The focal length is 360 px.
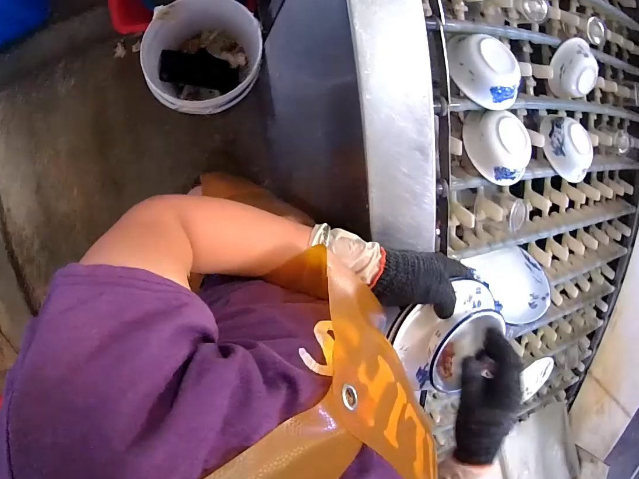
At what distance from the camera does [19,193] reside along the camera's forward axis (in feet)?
3.240

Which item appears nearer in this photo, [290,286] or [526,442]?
[290,286]

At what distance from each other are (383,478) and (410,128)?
0.320 metres

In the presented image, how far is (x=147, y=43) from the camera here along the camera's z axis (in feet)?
2.335

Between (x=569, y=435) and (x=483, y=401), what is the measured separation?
0.830 metres

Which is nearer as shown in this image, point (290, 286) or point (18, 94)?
point (290, 286)

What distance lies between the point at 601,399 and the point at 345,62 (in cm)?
98.3

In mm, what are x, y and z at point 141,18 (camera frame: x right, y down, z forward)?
(-504, -664, 811)

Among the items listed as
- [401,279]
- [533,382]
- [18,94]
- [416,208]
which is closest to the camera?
[401,279]

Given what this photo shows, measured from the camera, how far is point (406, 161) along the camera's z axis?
37.1cm

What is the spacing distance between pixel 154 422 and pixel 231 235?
8.50 inches

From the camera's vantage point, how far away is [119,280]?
6.53 inches

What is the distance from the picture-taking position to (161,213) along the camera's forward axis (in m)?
0.274

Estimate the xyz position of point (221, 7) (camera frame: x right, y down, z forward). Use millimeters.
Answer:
(-243, -615, 770)

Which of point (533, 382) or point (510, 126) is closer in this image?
point (510, 126)

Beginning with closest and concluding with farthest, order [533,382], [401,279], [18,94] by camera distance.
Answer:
[401,279]
[533,382]
[18,94]

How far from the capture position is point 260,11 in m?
0.975

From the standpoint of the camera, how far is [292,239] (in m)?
0.329

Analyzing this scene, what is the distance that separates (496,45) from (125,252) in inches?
18.10

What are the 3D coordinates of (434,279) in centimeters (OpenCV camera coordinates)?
(11.3, 3.8, 33.8)

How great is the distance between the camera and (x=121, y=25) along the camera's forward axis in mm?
802

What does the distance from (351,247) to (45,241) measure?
51.25 inches

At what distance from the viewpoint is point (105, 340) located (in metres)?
0.127
